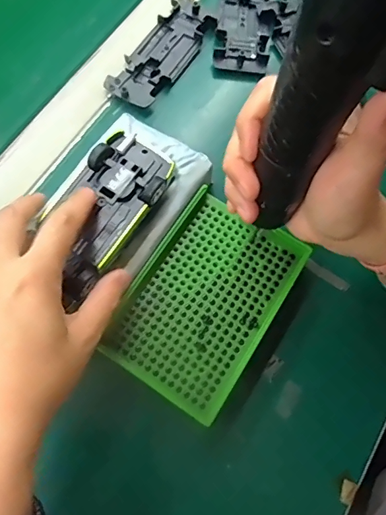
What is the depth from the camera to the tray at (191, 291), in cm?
30.5
